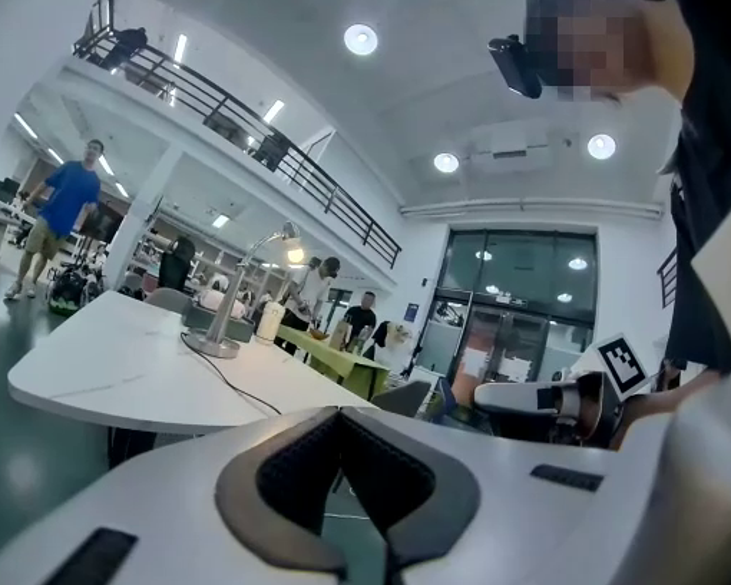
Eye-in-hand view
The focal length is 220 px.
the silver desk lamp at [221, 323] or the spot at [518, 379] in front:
silver desk lamp at [221, 323]
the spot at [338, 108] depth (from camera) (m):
3.79
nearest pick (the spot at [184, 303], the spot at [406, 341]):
spot at [184, 303]
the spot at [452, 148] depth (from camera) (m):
4.29
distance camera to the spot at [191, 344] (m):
0.41
